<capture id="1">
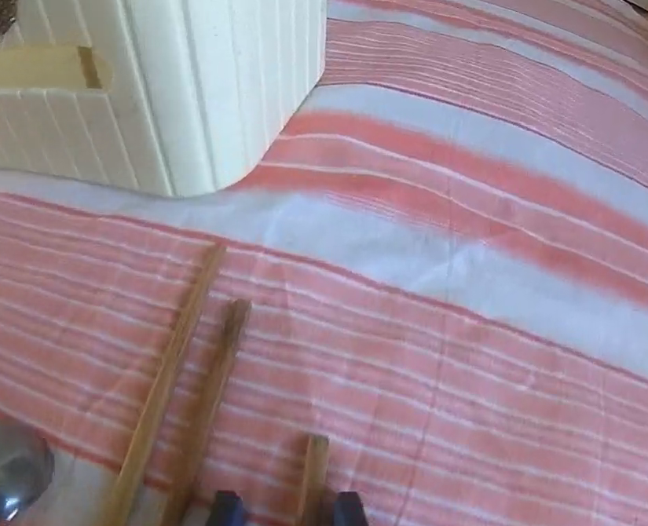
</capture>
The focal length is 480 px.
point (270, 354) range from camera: 138 mm
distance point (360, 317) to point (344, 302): 7 mm
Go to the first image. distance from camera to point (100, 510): 107 mm
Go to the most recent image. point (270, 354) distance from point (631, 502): 123 mm
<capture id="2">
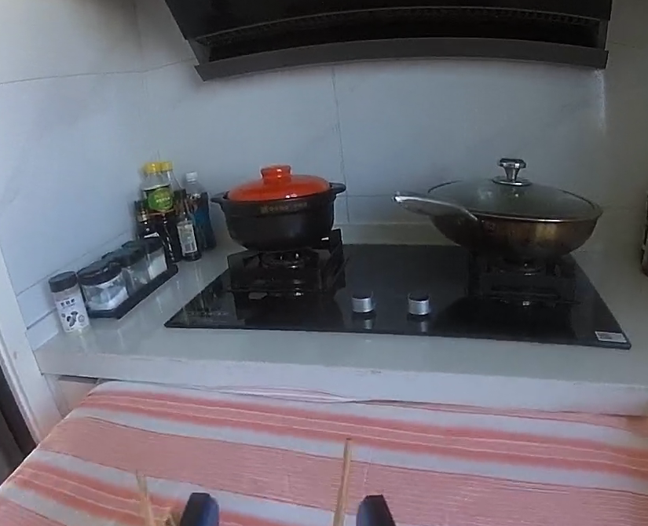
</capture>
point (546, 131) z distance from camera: 986 mm
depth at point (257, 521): 437 mm
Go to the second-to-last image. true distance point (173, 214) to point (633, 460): 179 mm
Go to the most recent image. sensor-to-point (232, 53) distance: 1002 mm
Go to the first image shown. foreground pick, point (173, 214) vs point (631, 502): point (631, 502)
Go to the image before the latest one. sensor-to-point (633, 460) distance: 122 mm
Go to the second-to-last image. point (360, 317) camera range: 147 mm
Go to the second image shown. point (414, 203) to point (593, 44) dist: 652 mm
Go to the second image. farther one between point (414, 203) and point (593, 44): point (593, 44)
